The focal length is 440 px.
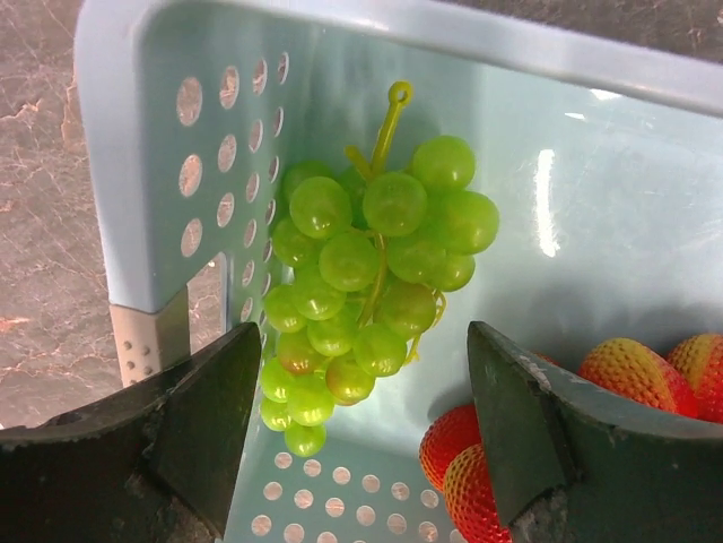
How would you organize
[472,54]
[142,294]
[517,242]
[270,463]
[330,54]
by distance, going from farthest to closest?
[270,463] → [517,242] → [330,54] → [142,294] → [472,54]

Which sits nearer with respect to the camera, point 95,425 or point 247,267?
point 95,425

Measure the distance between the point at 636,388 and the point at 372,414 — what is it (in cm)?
12.0

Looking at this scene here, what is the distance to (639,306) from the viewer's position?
16.4cm

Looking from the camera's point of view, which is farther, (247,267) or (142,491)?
(247,267)

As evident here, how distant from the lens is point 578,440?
0.07 metres

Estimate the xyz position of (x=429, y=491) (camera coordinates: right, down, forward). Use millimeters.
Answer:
(30, 109, 217)

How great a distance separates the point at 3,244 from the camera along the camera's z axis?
0.20 meters

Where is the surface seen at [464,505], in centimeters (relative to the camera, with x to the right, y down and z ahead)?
(3.3, 7.9, 14.8)

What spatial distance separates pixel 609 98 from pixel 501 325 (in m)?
0.09

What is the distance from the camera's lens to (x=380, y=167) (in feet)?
0.46

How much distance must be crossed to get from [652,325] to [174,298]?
0.554ft

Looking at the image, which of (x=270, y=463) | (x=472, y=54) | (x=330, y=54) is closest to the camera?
(x=472, y=54)

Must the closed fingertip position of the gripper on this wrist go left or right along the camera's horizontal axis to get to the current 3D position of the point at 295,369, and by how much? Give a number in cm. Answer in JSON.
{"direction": "left", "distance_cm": 2.4}

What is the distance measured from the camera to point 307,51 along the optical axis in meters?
0.13

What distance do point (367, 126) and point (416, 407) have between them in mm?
133

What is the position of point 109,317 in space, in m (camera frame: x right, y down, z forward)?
(-0.126, 0.023, 0.212)

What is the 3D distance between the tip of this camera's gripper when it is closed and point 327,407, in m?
0.04

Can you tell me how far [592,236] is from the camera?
152 mm

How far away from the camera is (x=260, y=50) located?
10.4cm

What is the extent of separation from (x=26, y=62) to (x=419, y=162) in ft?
0.46

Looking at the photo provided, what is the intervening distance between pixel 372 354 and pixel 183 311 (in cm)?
6.4

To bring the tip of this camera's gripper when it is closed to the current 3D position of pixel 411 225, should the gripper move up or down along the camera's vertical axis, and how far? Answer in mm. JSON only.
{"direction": "up", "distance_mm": 32}

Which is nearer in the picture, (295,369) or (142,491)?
(142,491)

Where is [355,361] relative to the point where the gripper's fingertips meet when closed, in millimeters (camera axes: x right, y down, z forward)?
(-2, 12, 4)

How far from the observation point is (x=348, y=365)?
0.15 meters

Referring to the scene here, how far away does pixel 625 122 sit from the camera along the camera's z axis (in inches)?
5.16
